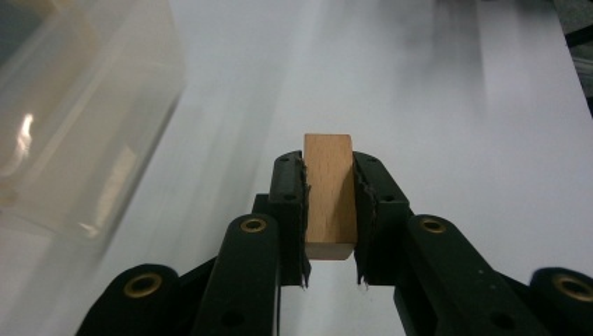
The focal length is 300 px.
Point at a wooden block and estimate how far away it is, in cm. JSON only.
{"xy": [330, 238], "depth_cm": 8.2}
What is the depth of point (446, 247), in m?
0.063
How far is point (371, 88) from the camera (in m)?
0.219
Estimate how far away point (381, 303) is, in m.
0.154
